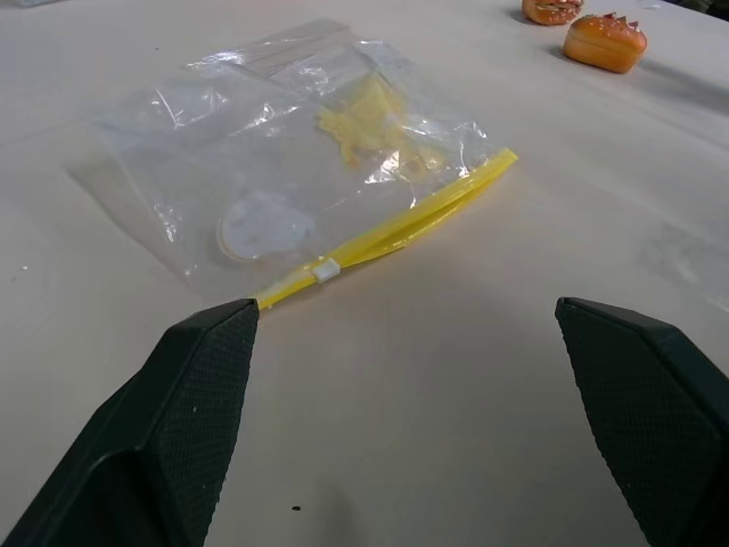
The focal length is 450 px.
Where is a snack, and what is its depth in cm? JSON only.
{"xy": [608, 42], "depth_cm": 41.1}
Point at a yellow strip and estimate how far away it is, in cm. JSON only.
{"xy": [393, 234], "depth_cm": 22.4}
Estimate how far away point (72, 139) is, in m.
0.241
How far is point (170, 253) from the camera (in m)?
0.203
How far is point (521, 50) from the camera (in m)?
0.423
